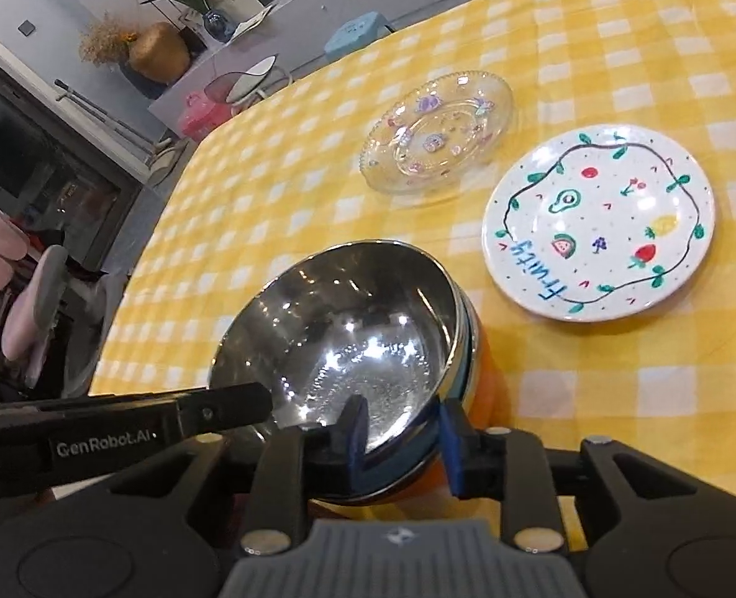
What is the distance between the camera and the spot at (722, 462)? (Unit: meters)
Close to 0.15 m.
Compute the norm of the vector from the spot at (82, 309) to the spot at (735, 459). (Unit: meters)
I get 2.18 m.
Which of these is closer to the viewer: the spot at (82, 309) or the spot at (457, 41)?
Pretty sure it's the spot at (457, 41).
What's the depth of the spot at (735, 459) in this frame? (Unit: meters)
The spot at (735, 459) sits about 0.15 m away.
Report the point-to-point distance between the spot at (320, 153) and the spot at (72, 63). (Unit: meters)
About 2.52 m, straight-line.
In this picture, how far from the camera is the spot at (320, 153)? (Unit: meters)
0.49 m, roughly.
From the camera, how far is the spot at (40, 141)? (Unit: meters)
That's 2.28 m.
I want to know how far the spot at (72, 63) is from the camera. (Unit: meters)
It's about 2.00 m away.
